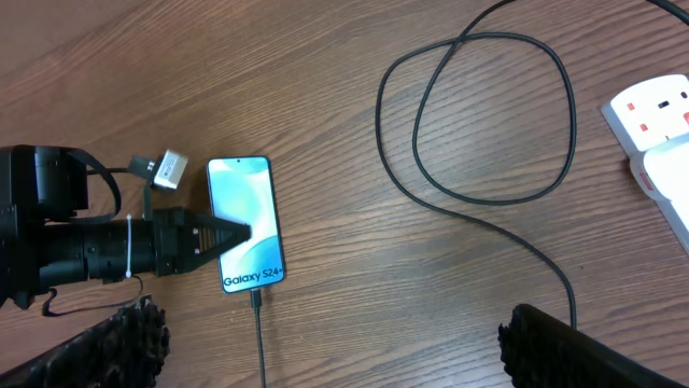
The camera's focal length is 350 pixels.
Q1. Robot, is the phone seen at x=240, y=177 under 10 cm from your finger tips?
1: Yes 2: No
A1. 2

Q2. how far forward must the claw go to be level with the white plug seen at x=647, y=112
1: 51.6 cm 2: 25.0 cm 3: 106.2 cm 4: 12.2 cm
A2. 2

Q3. Gripper-to-white plug seen at x=647, y=112 alignment offset, please.
1: right 28.0 cm / up 0.6 cm 2: left 28.0 cm / up 0.6 cm
A3. 1

